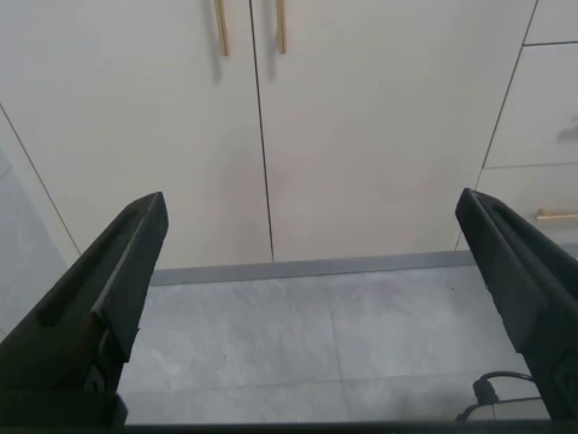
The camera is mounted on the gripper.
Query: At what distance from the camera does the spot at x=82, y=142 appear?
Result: about 655 millimeters
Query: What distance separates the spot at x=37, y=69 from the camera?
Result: about 572 millimeters
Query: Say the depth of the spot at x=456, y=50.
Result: about 595 millimeters
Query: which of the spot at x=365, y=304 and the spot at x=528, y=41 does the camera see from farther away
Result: the spot at x=365, y=304
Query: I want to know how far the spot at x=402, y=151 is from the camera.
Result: about 707 millimeters
